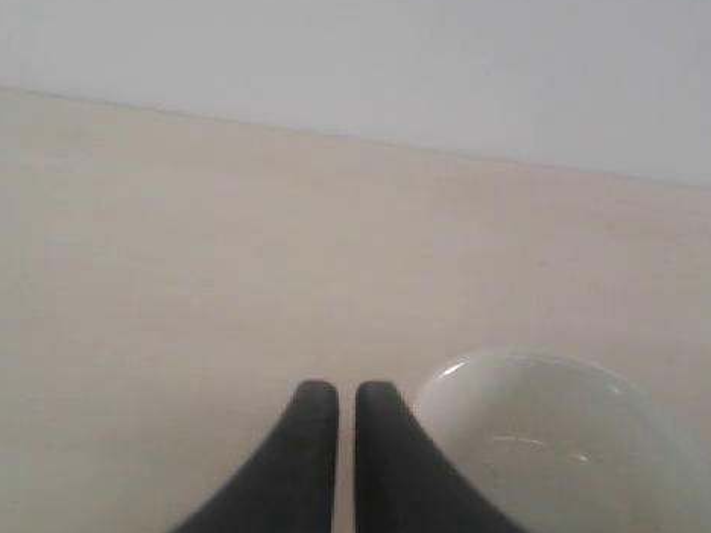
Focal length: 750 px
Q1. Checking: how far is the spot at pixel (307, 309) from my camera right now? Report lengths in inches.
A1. That's 18.3 in.

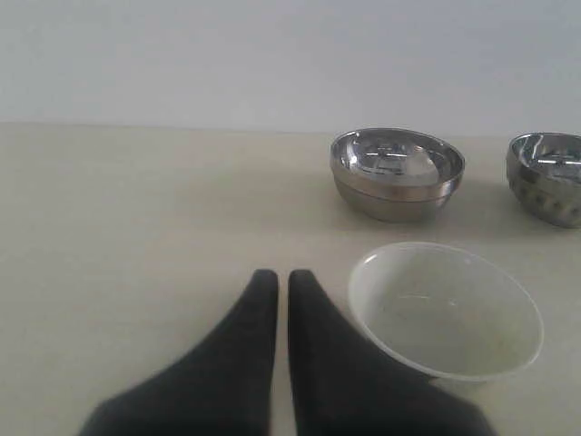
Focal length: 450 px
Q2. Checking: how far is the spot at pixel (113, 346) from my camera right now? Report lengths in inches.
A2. That's 13.5 in.

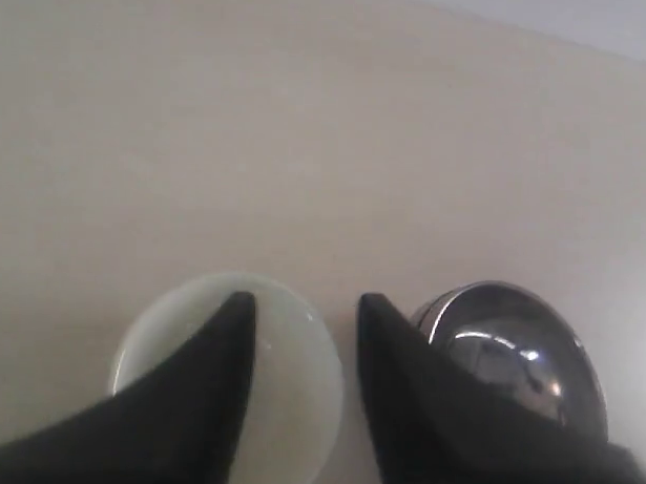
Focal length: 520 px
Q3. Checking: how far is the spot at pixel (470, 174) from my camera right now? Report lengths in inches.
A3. That's 20.0 in.

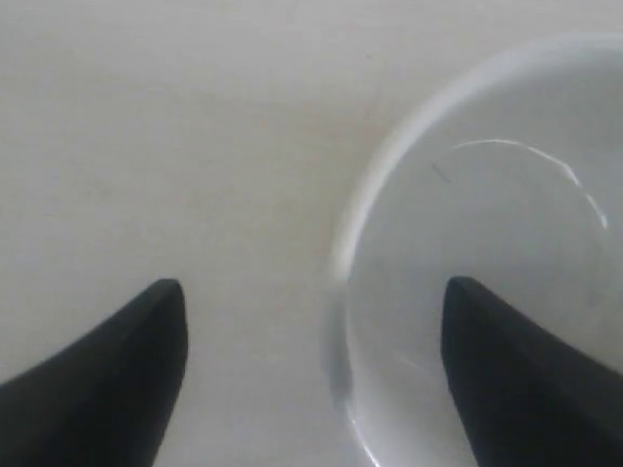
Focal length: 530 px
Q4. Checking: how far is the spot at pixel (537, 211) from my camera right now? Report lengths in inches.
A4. That's 7.0 in.

